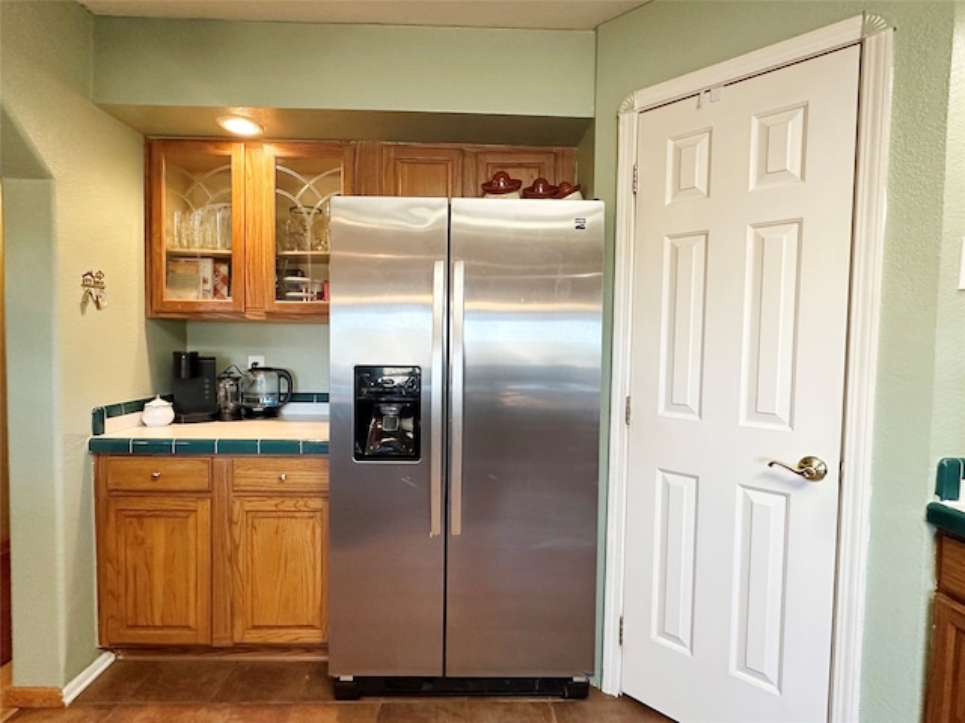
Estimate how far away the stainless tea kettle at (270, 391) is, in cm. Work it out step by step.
Opposite edges: (240, 391), (292, 391)
True size: about 25.7 cm
Size in pixels = 292 - 240 = 52 px
Focal length: about 520 px
Depth = focal length * true size / size in pixels = 520 * 25.7 / 52 = 257.0 cm
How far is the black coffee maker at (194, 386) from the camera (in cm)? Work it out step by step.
Opposite edges: (193, 351), (195, 422)
True size: about 32.6 cm
Size in pixels = sqrt((195 - 193)^2 + (422 - 351)^2) = 71 px
Depth = focal length * true size / size in pixels = 520 * 32.6 / 71 = 238.8 cm
